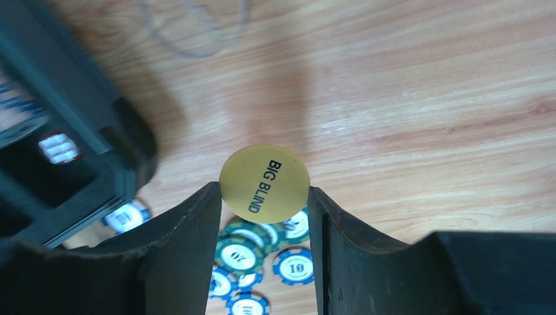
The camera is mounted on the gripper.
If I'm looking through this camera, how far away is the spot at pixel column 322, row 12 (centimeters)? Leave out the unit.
15.7

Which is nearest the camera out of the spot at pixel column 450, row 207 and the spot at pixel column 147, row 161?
spot at pixel column 147, row 161

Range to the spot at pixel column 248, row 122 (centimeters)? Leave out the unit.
18.4

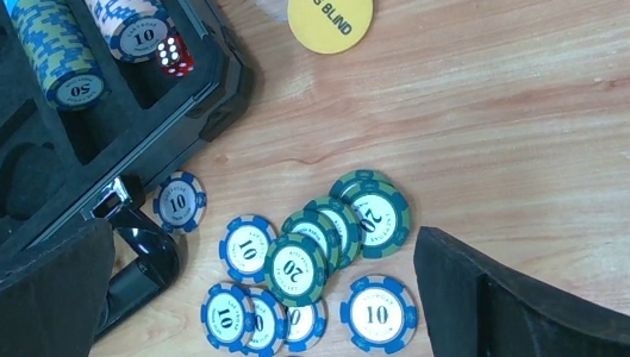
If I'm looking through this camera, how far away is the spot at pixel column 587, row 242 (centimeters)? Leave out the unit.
23.4

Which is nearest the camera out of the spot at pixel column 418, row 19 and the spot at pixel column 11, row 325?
spot at pixel column 11, row 325

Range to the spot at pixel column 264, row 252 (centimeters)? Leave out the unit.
29.2

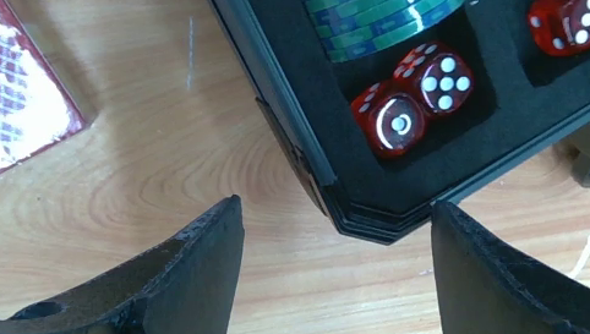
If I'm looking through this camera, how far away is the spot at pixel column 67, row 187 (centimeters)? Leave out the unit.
17.7

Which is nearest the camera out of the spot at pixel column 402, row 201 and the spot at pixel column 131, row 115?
spot at pixel column 402, row 201

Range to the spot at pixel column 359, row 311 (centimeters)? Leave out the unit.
21.4

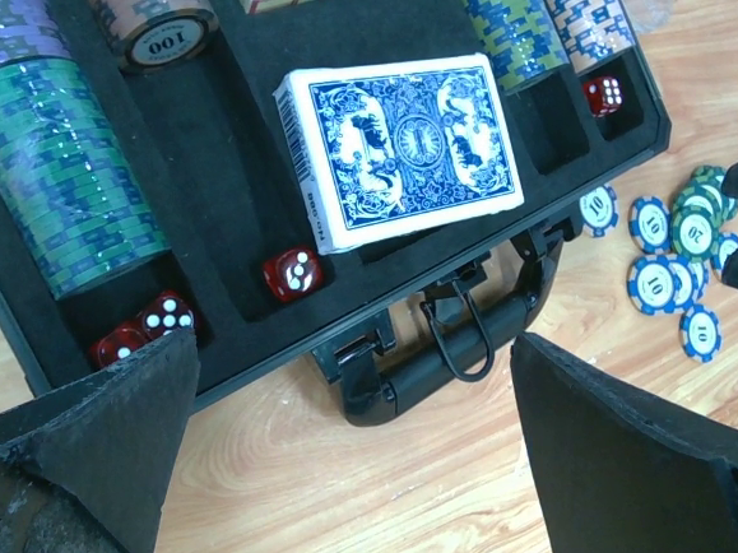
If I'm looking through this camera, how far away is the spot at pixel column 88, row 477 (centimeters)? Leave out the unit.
8.6

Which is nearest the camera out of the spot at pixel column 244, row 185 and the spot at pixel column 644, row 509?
spot at pixel column 644, row 509

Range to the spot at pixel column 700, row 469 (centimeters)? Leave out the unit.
7.0

